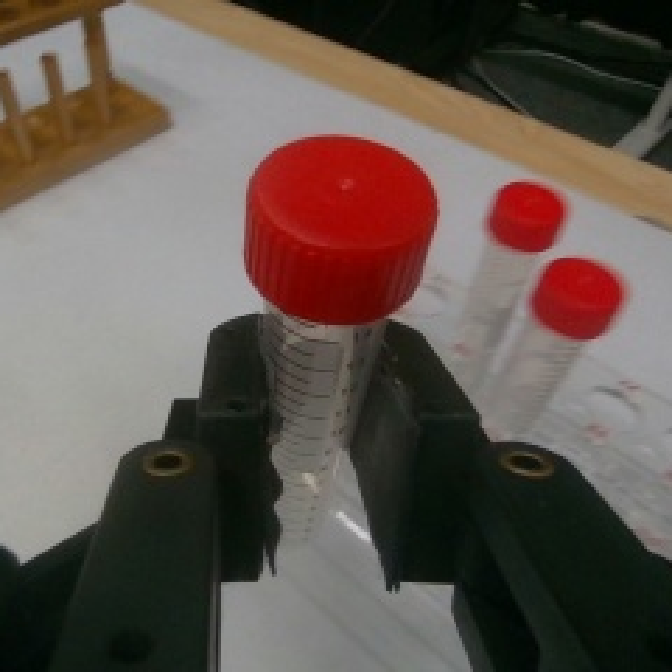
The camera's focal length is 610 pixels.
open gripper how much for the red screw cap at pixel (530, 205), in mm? Around 19 mm.
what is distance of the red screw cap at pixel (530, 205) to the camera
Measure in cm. Around 17.2 cm.
